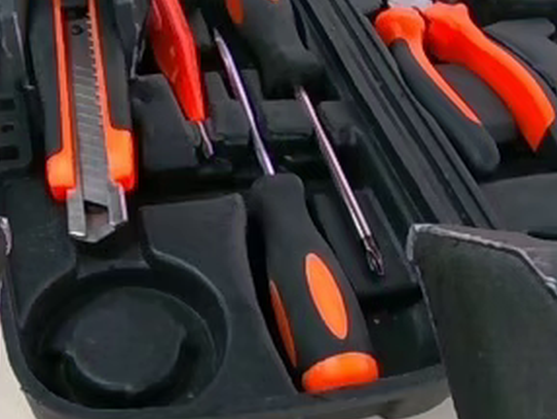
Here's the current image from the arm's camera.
How far from the camera would you say the thin orange screwdriver near column 174, row 41 is?

307 millimetres.

How far from the camera would you say the spot at pixel column 143, row 242 is?

239 millimetres.

How far from the camera would you say the spot at pixel column 24, row 135 is?

255 millimetres.

How far from the camera would you say the spot at pixel column 162, row 320 is?

227 millimetres.

